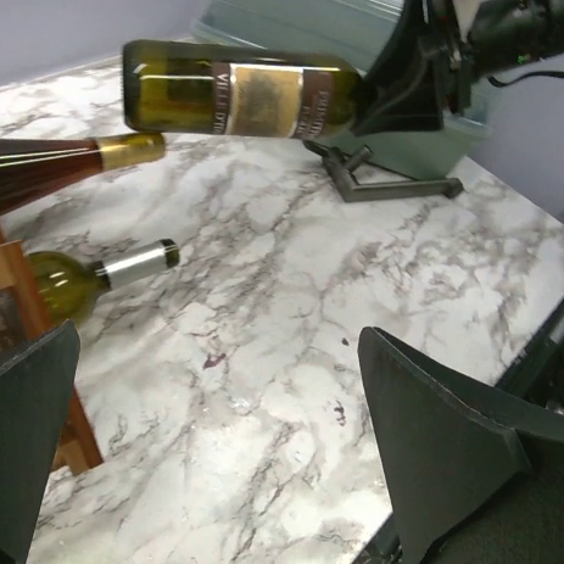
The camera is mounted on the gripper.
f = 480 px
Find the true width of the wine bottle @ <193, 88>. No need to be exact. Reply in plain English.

0.07 m or so.

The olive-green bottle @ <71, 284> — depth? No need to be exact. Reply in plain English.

Looks like 0.38 m.

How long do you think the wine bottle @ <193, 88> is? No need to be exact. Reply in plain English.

I'd put the wine bottle @ <193, 88> at 0.20 m.

